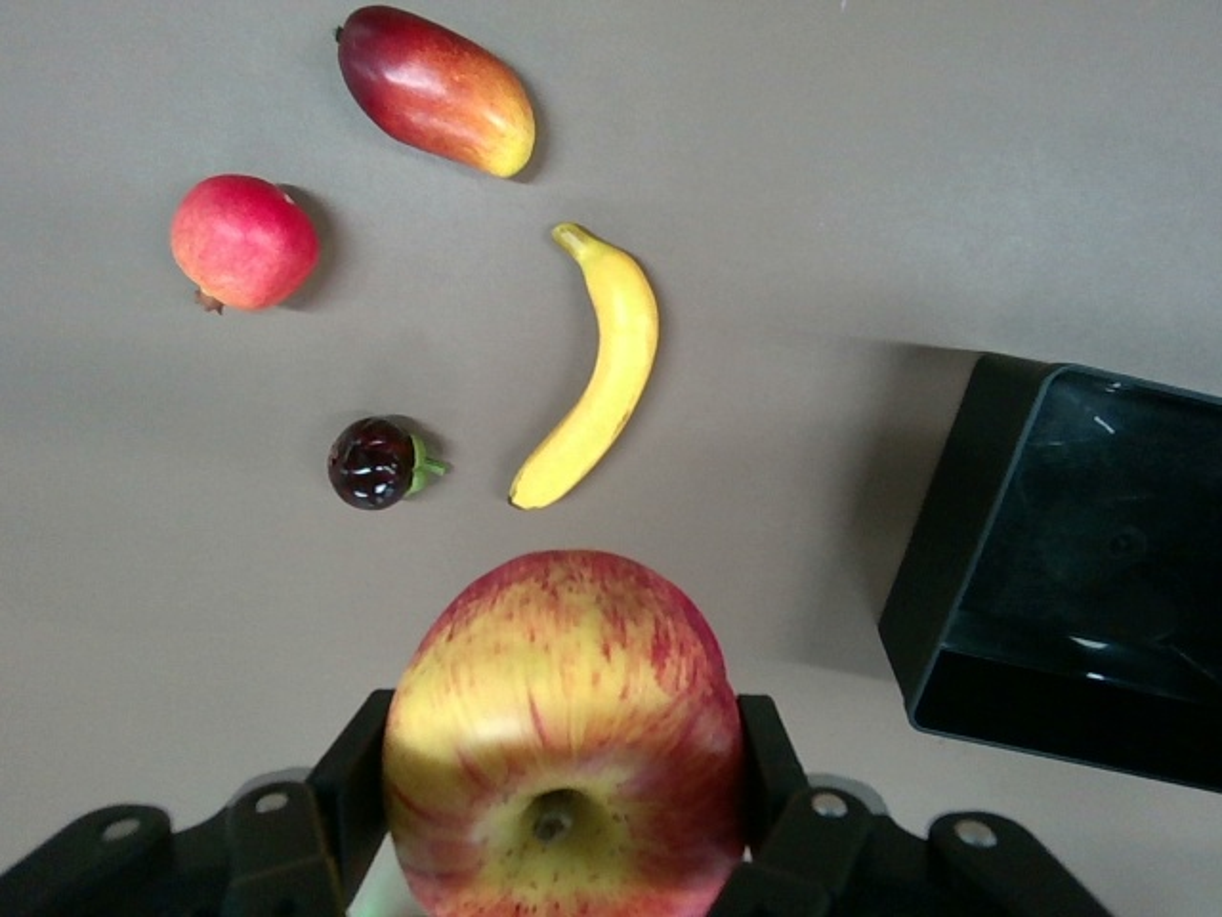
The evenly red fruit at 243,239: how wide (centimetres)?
The breadth of the evenly red fruit at 243,239 is about 7.7 cm.
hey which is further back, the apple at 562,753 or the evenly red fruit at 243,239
Of the apple at 562,753 and the evenly red fruit at 243,239, the camera is farther from the evenly red fruit.
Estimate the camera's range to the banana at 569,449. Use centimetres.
The banana at 569,449 is at a depth of 48.9 cm.
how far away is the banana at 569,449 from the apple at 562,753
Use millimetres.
The apple at 562,753 and the banana at 569,449 sit about 373 mm from each other.
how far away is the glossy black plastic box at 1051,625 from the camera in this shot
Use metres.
Seen from the camera, the glossy black plastic box at 1051,625 lies at a depth of 0.555 m.
